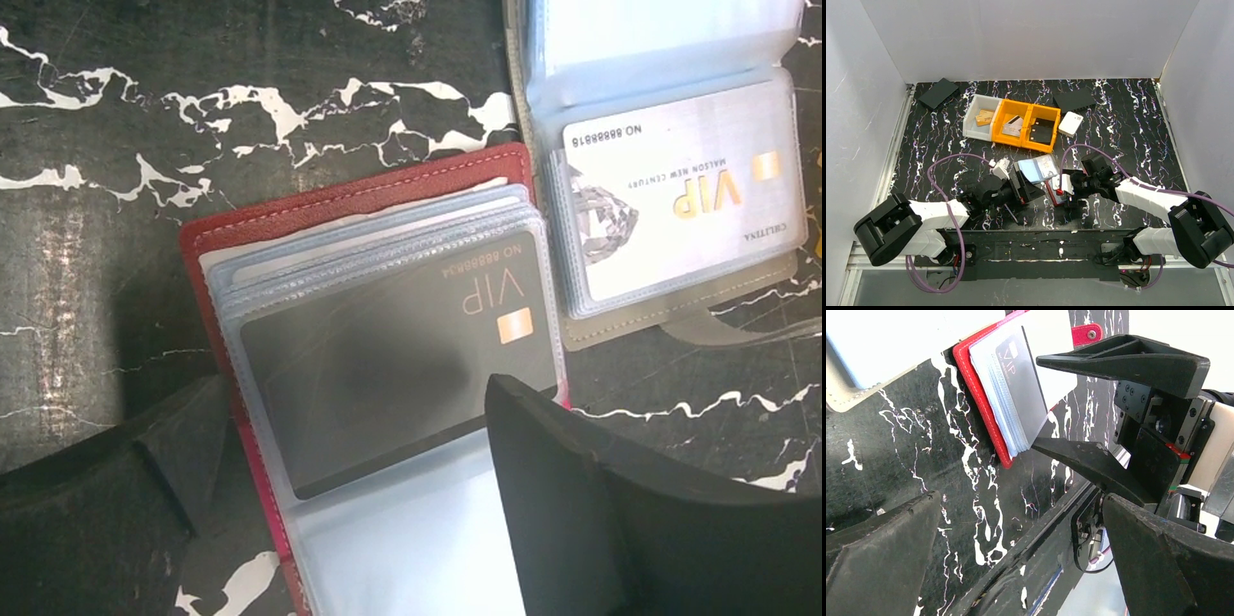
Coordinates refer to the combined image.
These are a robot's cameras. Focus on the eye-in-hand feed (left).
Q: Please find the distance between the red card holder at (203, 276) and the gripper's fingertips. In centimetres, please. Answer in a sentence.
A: Right now, the red card holder at (203, 276) is 4.4 centimetres from the gripper tips.
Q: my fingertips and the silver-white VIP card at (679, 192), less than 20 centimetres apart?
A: yes
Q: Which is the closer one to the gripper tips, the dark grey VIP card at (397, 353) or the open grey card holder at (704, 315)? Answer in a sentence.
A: Of the dark grey VIP card at (397, 353) and the open grey card holder at (704, 315), the one closer to the gripper's fingertips is the dark grey VIP card.
